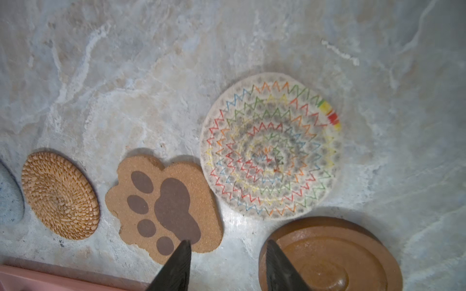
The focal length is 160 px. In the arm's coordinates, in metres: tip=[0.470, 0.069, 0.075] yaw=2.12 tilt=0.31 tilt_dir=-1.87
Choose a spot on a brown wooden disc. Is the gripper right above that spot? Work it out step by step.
Brown wooden disc: pixel (340, 259)
Going straight down, the gripper lands at: (239, 200)
Gap right in the picture ≈ 0.086 m
Gap up in the picture ≈ -0.039 m
Picture right, in the arm's axes = (cos(yaw), sin(yaw)) = (cos(2.12), sin(2.12)) = (-0.522, 0.853)
Picture up, in the arm's axes = (-sin(yaw), cos(yaw)) = (-0.853, -0.522)
Move = gap right × picture right + gap up × picture up = 0.086 × (-0.522, 0.853) + (-0.039) × (-0.853, -0.522) = (-0.012, 0.094) m
Goal = tip + move = (0.470, 0.069) + (-0.012, 0.094) = (0.458, 0.163) m
Length of the move = √((-0.012)² + 0.094²) = 0.095 m
Lined up (within 0.02 m)? 0.095 ≥ 0.02, so no
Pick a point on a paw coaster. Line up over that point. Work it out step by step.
Paw coaster: pixel (161, 201)
Going straight down, the gripper lands at: (239, 200)
Gap right in the picture ≈ -0.079 m
Gap up in the picture ≈ -0.010 m
Picture right, in the arm's axes = (cos(yaw), sin(yaw)) = (cos(2.12), sin(2.12)) = (-0.522, 0.853)
Picture up, in the arm's axes = (-sin(yaw), cos(yaw)) = (-0.853, -0.522)
Move = gap right × picture right + gap up × picture up = -0.079 × (-0.522, 0.853) + (-0.010) × (-0.853, -0.522) = (0.050, -0.062) m
Goal = tip + move = (0.470, 0.069) + (0.050, -0.062) = (0.520, 0.007) m
Length of the move = √(0.050² + (-0.062)²) = 0.080 m
Lined up to begin with (within 0.02 m)? 0.080 ≥ 0.02, so no
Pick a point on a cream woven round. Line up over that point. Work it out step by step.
Cream woven round: pixel (59, 193)
Going straight down, the gripper lands at: (239, 200)
Gap right in the picture ≈ -0.216 m
Gap up in the picture ≈ -0.017 m (measured parallel to the ground, though from here the point appears above the landing spot)
Picture right, in the arm's axes = (cos(yaw), sin(yaw)) = (cos(2.12), sin(2.12)) = (-0.522, 0.853)
Picture up, in the arm's axes = (-sin(yaw), cos(yaw)) = (-0.853, -0.522)
Move = gap right × picture right + gap up × picture up = -0.216 × (-0.522, 0.853) + (-0.017) × (-0.853, -0.522) = (0.127, -0.175) m
Goal = tip + move = (0.470, 0.069) + (0.127, -0.175) = (0.597, -0.106) m
Length of the move = √(0.127² + (-0.175)²) = 0.216 m
Lined up to begin with (within 0.02 m)? 0.216 ≥ 0.02, so no
